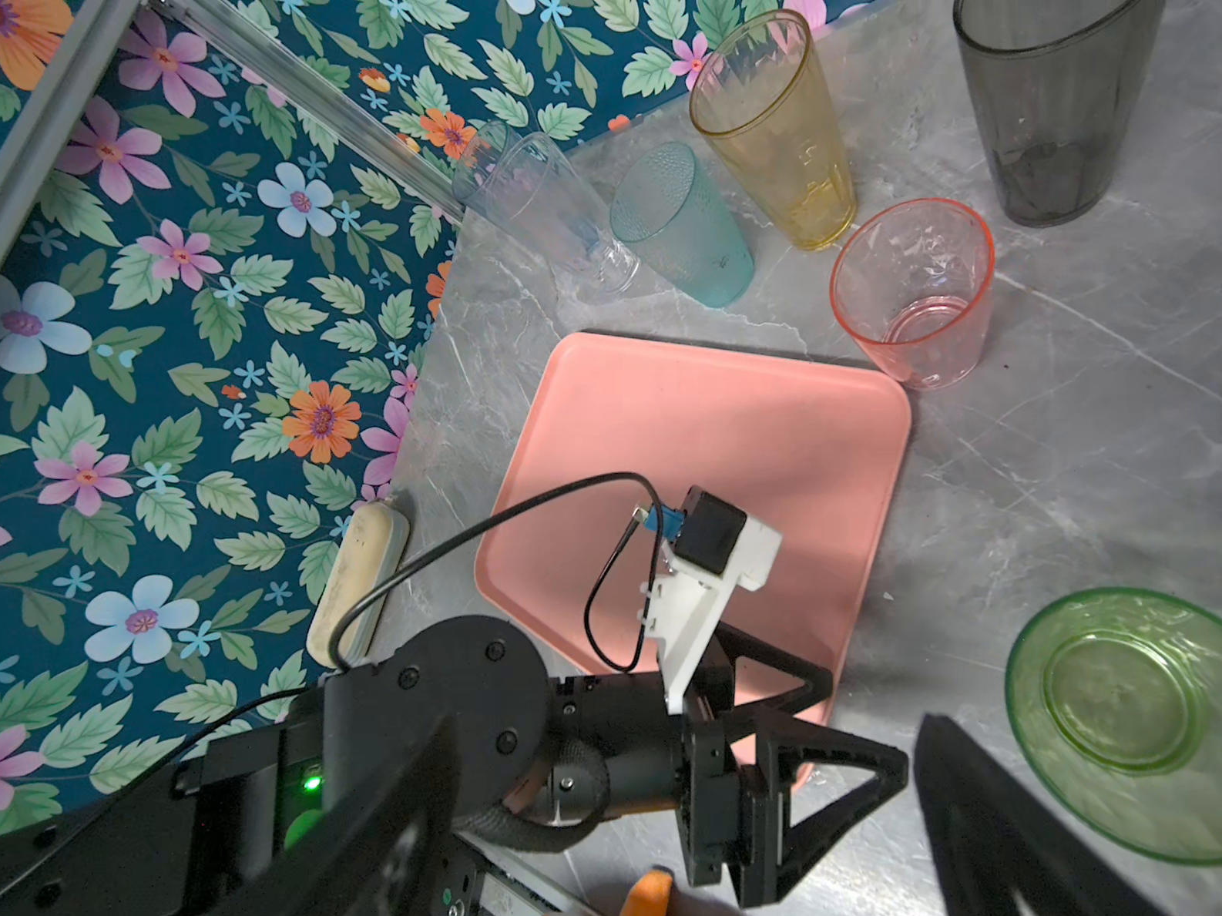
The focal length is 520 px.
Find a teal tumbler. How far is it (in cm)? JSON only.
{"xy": [672, 219], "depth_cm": 35.9}
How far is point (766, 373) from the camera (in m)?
0.418
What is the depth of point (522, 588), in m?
0.510
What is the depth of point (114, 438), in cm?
56.1
